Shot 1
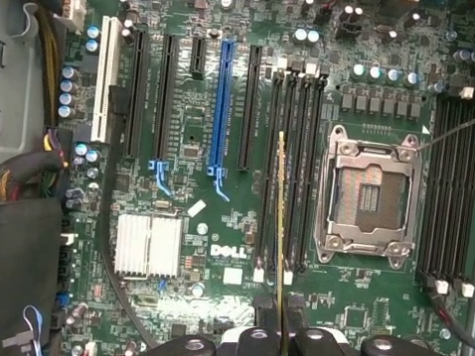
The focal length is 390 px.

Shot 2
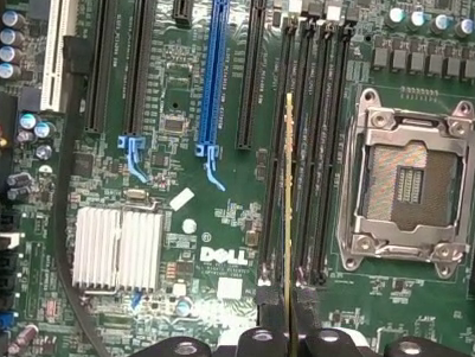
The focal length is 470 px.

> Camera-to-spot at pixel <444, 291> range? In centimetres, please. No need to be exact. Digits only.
27
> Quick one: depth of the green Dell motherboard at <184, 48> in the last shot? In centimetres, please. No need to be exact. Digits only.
25
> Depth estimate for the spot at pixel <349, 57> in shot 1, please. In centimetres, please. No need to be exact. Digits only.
29
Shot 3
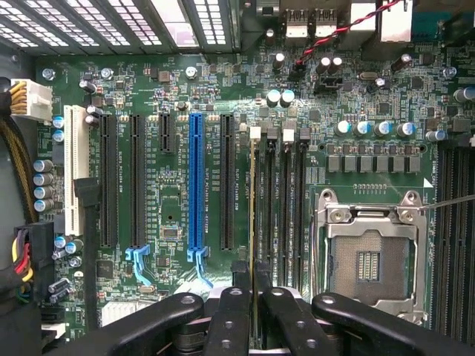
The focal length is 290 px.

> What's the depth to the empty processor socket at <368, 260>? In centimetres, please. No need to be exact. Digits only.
20
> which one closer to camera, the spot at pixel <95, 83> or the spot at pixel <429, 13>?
spot at pixel <429, 13>
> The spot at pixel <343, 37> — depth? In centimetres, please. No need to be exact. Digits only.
18
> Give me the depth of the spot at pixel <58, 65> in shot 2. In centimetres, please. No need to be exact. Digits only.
24
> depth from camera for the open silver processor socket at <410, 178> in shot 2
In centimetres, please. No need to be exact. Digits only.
26
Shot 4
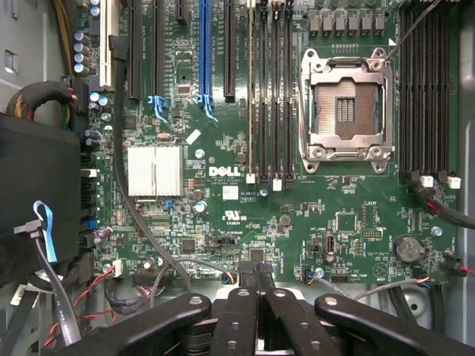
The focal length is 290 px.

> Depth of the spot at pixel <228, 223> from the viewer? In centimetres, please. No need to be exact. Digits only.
25
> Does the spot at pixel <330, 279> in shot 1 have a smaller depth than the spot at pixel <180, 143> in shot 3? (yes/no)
No
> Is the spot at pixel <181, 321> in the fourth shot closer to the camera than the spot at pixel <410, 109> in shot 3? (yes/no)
Yes
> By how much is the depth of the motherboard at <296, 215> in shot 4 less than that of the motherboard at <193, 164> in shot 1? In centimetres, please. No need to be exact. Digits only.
4
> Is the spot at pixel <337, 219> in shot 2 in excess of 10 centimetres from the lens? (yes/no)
Yes
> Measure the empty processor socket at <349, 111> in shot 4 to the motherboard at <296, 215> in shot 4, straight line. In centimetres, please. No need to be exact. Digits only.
10
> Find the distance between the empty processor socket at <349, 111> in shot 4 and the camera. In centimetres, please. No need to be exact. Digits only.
24
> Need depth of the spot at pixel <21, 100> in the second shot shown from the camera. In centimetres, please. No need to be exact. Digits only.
25
